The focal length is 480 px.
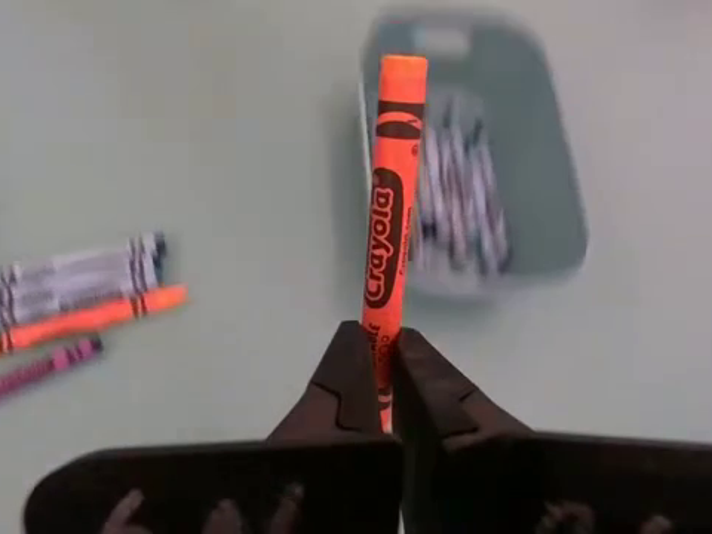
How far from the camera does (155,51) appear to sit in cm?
28.0

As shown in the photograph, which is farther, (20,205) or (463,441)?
(20,205)

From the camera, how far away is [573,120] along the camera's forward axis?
0.32 meters

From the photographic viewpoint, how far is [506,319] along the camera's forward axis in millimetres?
270

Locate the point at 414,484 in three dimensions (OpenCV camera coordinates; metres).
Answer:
(0.009, 0.035, 0.076)

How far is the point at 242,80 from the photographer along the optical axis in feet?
0.94

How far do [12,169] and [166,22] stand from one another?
4.93 inches

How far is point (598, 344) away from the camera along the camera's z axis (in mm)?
276

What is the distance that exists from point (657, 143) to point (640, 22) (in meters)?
0.10

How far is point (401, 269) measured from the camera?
0.318 feet

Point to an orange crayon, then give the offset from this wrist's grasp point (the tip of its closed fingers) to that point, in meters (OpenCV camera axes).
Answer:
(389, 195), offset (-0.001, -0.033, -0.016)

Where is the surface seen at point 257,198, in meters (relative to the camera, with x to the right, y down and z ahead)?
(-0.055, -0.038, 0.265)

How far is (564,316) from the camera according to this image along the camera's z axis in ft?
0.91

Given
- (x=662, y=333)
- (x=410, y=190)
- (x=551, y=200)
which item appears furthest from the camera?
(x=662, y=333)

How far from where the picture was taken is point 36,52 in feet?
0.87

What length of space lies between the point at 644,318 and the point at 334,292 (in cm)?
18.5

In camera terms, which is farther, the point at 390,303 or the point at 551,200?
the point at 551,200

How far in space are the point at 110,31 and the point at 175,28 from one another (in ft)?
0.12
